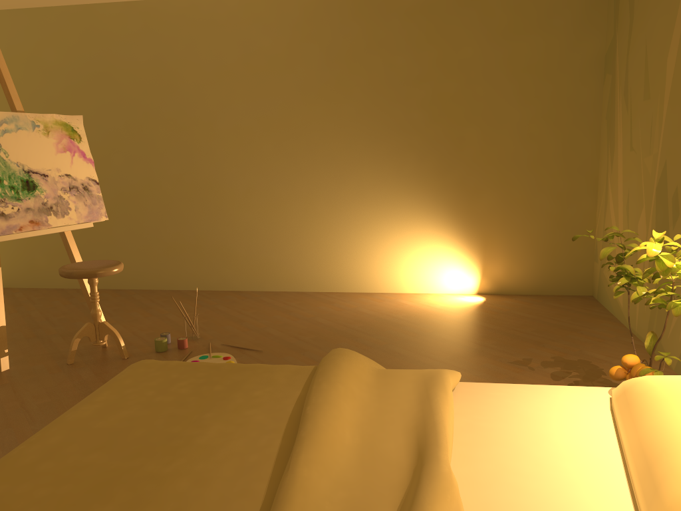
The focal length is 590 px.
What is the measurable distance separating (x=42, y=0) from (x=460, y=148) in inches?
139

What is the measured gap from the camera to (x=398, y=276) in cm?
484

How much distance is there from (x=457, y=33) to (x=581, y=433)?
3558mm

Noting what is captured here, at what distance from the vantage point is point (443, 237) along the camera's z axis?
4.73m

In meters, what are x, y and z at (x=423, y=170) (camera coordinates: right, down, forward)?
(0.65, -0.67, 4.66)

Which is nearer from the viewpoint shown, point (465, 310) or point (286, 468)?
point (286, 468)

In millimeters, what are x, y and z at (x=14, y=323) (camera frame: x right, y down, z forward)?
(-2346, 486, 4250)

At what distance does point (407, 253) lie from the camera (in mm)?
4793

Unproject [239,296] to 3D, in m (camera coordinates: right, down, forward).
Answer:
(-0.83, 0.34, 4.88)

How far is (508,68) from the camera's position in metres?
4.43

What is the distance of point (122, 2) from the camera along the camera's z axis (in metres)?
4.79

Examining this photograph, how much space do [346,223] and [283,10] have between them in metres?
1.74

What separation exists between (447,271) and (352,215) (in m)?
0.90

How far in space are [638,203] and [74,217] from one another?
3531 millimetres

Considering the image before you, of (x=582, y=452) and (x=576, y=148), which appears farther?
(x=576, y=148)

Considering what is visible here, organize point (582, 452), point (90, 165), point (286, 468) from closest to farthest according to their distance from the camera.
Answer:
1. point (286, 468)
2. point (582, 452)
3. point (90, 165)

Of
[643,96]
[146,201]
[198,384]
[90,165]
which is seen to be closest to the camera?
[198,384]

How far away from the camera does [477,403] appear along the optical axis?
1.82 metres

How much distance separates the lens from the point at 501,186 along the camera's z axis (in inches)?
181

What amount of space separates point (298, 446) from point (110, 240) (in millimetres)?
4302

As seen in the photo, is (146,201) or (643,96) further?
(146,201)

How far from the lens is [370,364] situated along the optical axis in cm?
206

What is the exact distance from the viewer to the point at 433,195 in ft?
15.4
